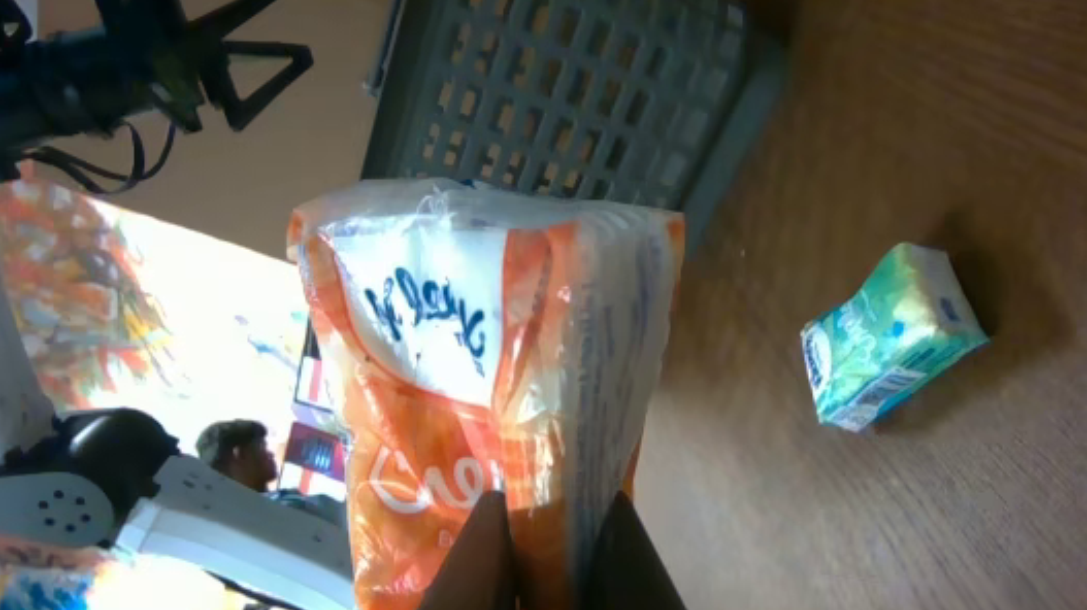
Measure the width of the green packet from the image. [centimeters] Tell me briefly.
Width-wise, the green packet comes in at 4.5 centimetres.
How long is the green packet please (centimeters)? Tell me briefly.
Lengthwise, the green packet comes in at around 7.4 centimetres.
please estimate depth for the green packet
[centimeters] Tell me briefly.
Measured from the camera, the green packet is 26.2 centimetres away.
